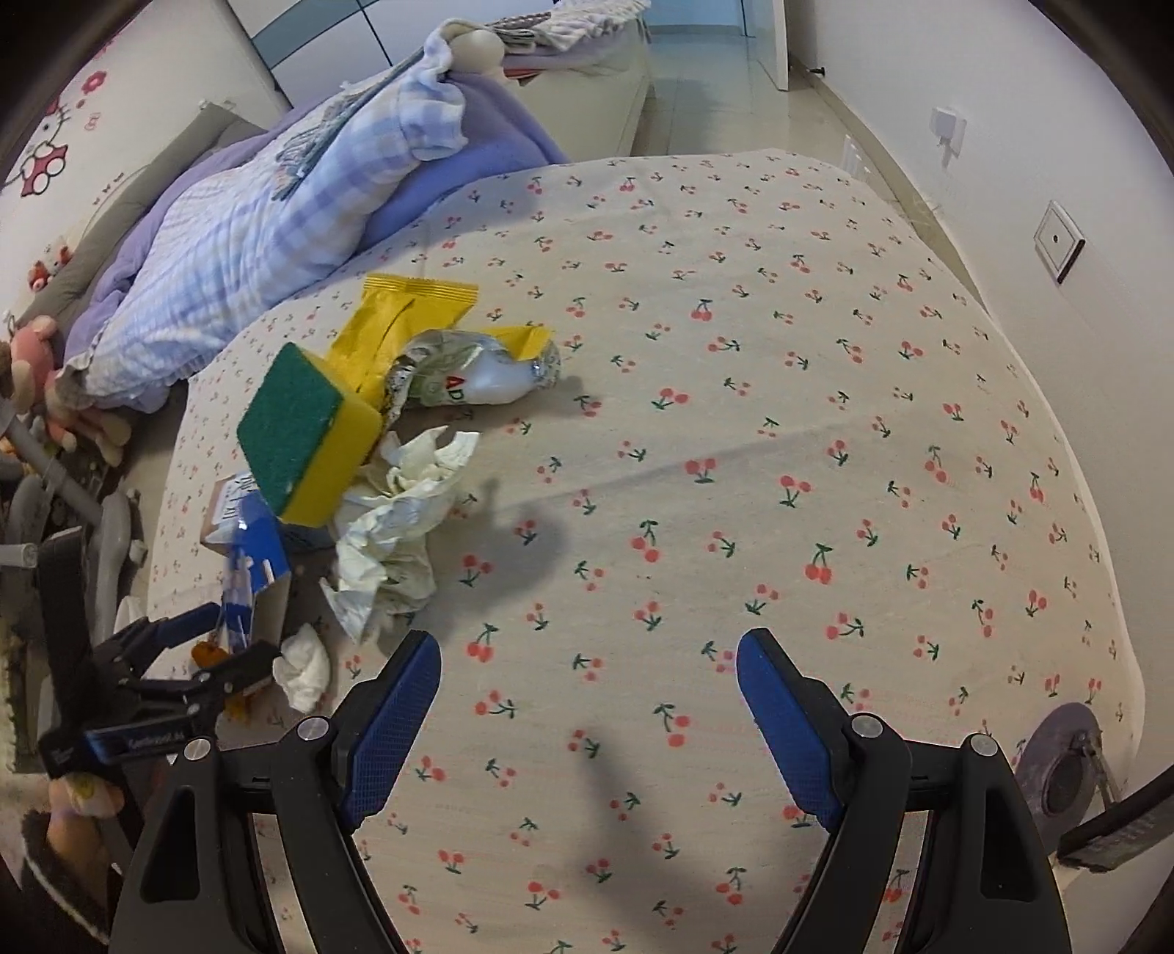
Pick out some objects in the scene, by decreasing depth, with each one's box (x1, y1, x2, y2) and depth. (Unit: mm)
yellow snack wrapper: [327, 273, 479, 410]; 201 mm
crumpled white paper: [272, 623, 331, 715]; 192 mm
crumpled white paper: [321, 426, 480, 642]; 160 mm
green and yellow sponge: [237, 343, 382, 527]; 157 mm

